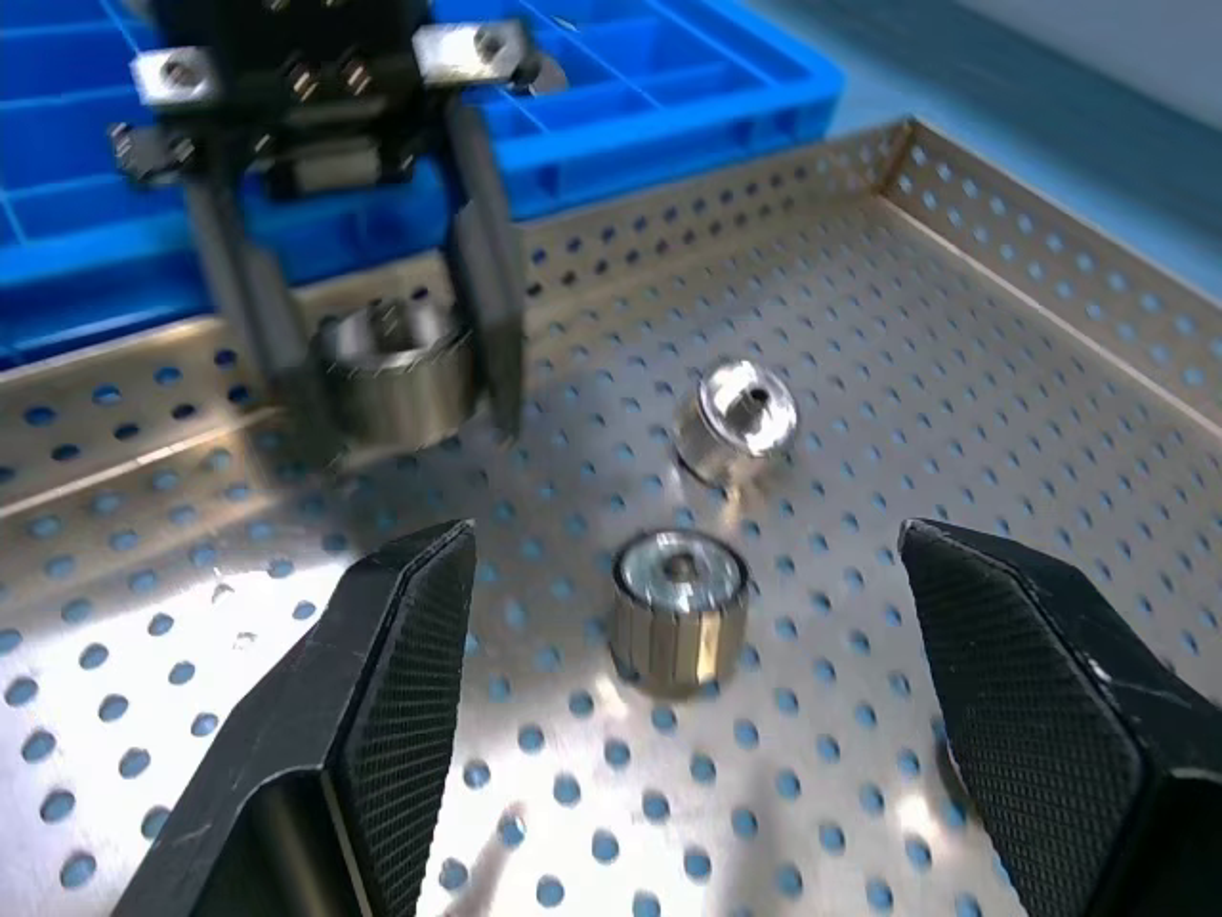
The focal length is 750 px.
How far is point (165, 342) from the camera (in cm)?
19.6
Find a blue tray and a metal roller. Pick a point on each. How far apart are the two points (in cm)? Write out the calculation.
Blue tray: pixel (684, 86), depth ≈ 33.9 cm
Metal roller: pixel (680, 581), depth ≈ 18.3 cm
Difference in the image plane ≈ 20.4 cm
Depth difference = 33.9 - 18.3 = 15.6 cm
Distance = √(difference in the image plane² + depth difference²) = √(20.4² + 15.6²) = 25.7 cm
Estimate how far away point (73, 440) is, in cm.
19.7
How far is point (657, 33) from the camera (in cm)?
36.1
